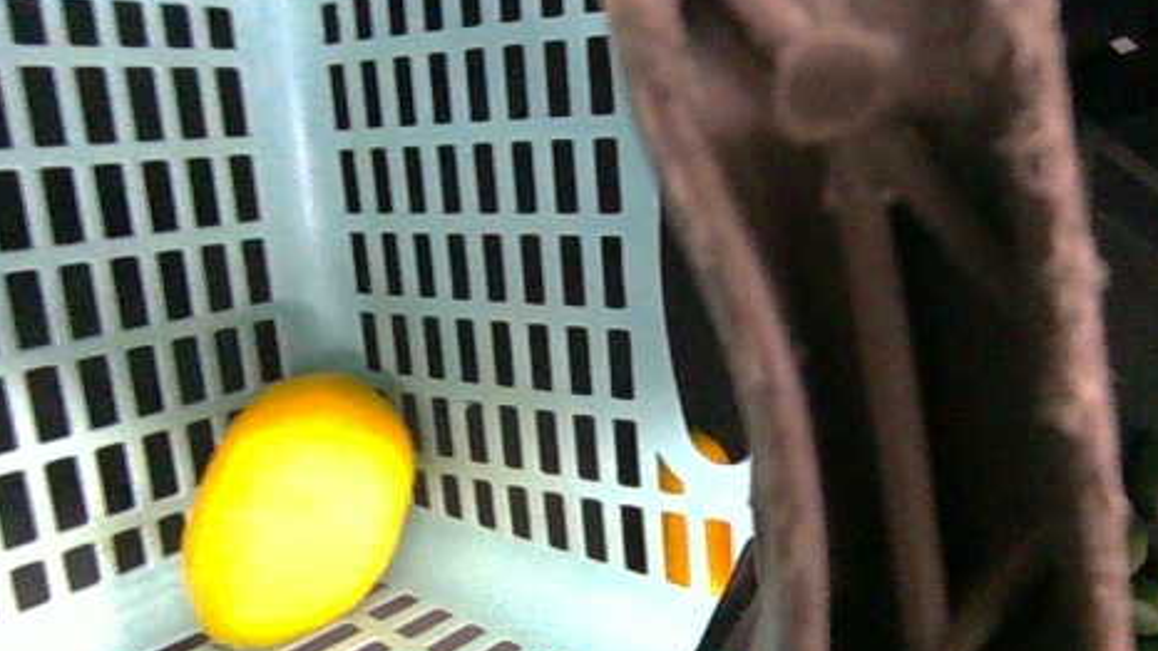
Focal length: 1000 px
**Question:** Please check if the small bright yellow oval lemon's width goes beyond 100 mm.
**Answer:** No

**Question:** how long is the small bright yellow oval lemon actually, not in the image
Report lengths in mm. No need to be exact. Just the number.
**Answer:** 85

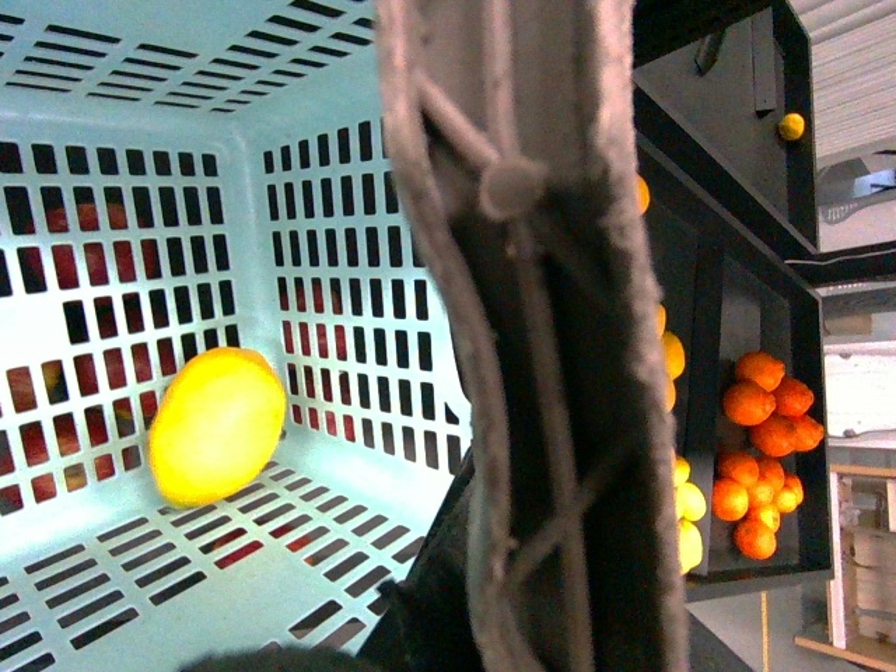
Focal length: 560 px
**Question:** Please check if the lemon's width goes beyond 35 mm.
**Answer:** Yes

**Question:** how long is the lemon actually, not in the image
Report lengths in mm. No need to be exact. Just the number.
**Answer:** 90

